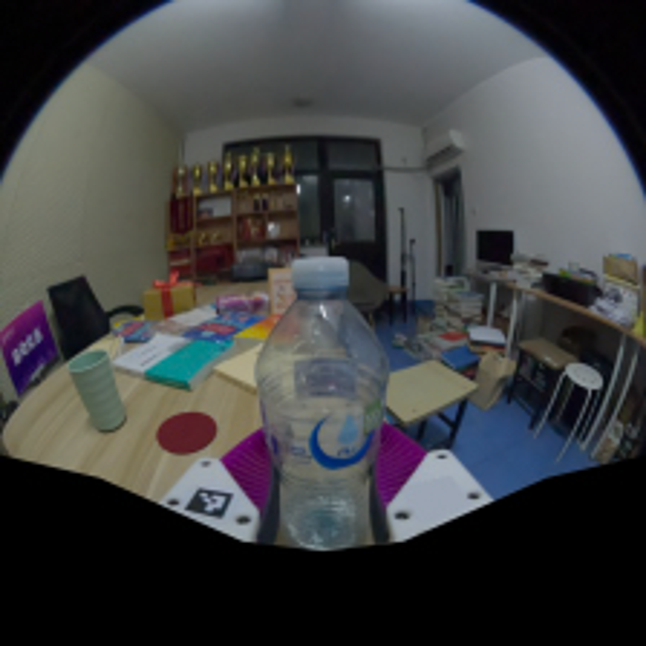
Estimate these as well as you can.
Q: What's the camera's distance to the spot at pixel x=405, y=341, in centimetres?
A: Roughly 238.3 centimetres.
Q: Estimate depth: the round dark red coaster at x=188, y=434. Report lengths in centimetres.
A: It's 27.1 centimetres away.
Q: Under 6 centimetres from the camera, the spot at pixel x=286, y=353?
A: nope
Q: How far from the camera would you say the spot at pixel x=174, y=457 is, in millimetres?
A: Approximately 227 millimetres.
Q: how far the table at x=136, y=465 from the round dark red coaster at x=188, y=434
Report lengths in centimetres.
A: roughly 9.3 centimetres
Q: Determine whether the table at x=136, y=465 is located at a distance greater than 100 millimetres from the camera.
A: yep
